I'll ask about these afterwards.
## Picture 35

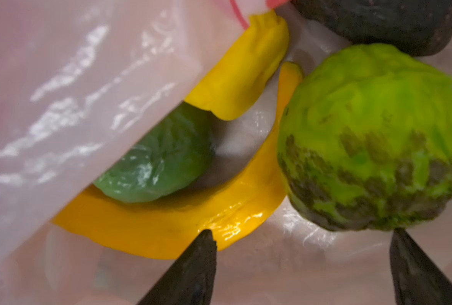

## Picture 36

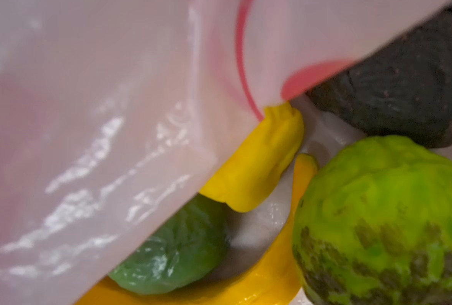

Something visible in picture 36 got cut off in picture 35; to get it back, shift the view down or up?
Up
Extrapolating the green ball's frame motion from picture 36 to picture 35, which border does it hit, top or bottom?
Top
